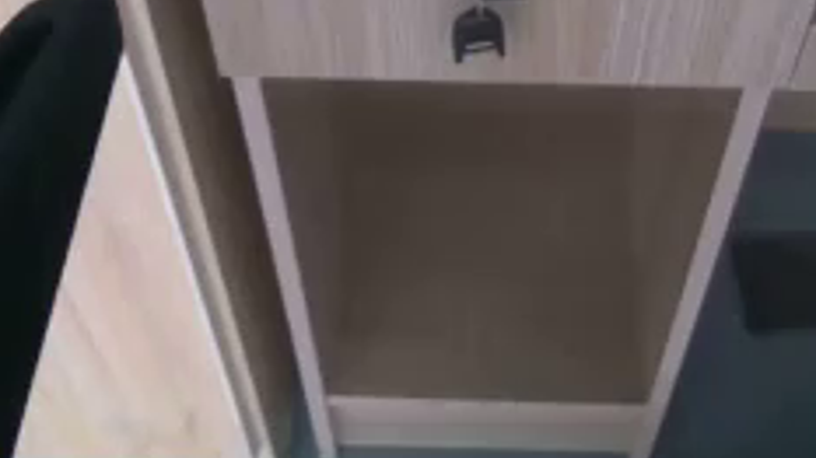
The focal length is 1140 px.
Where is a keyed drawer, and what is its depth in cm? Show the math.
Location: (330, 5)
Edges: (203, 3), (809, 13)
Size in pixels = sqrt((809 - 203)**2 + (13 - 3)**2) = 606 px
Real size ~ 29.3 cm
Distance = focal length * real size / size in pixels = 1140 * 29.3 / 606 = 55.1 cm
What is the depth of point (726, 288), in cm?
115.2
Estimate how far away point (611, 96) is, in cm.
114.3
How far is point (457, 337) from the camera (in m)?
0.99
